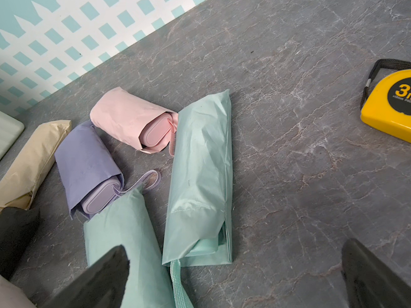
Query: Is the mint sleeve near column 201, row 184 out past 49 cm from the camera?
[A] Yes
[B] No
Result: [B] No
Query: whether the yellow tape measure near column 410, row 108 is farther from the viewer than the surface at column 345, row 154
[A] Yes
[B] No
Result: [B] No
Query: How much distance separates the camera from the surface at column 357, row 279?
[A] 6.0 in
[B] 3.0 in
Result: [B] 3.0 in
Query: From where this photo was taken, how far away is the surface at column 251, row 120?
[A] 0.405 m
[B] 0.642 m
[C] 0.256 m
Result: [C] 0.256 m
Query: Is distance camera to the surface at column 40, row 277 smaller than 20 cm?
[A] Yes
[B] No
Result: [B] No
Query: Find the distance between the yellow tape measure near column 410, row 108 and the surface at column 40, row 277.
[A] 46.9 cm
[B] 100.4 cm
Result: [A] 46.9 cm
